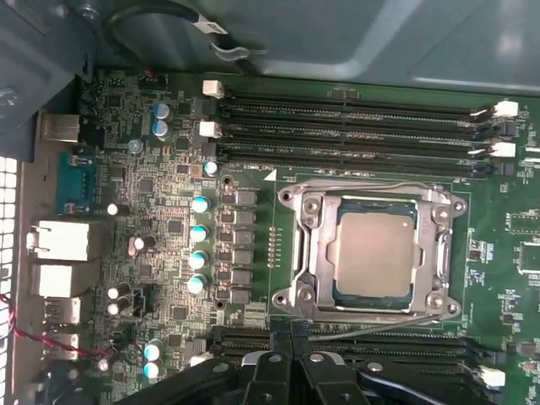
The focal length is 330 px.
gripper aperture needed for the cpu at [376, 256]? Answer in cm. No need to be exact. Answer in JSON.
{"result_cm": 5}
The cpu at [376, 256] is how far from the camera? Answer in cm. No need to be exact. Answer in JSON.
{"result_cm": 18}
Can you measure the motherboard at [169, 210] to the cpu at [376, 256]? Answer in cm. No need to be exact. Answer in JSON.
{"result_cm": 11}
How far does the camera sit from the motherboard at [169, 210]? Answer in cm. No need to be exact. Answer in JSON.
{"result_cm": 18}
